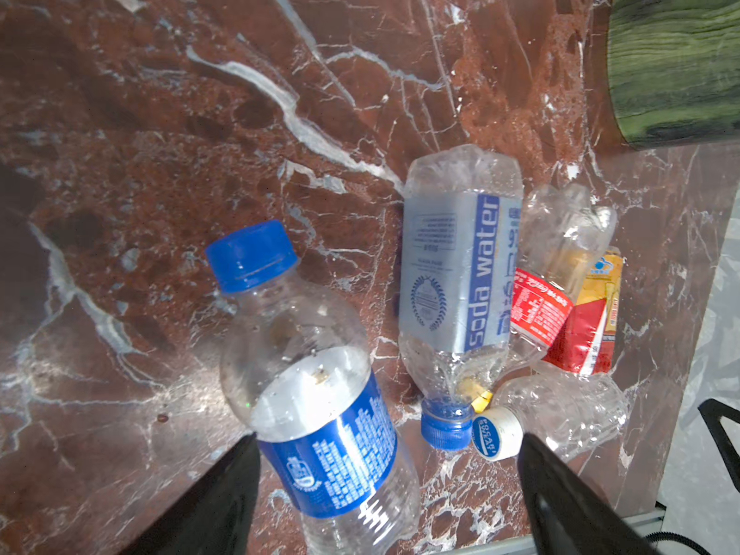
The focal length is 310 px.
**Question:** Test item: indicate whether the red label located at column 542, row 305 is located left or right of the gripper.
**Answer:** Right

**Question:** Compute the distance between the fingertips and the blue-labelled bottle located at column 462, row 193. Measure in cm.
**Answer:** 11.2 centimetres

**Question:** Break down the path from the hand to the blue-capped bottle located at column 299, row 384 into its three gripper-frame parts. Measure in cm.
**Answer:** Left 3.1 centimetres, up 0.6 centimetres, forward 2.2 centimetres

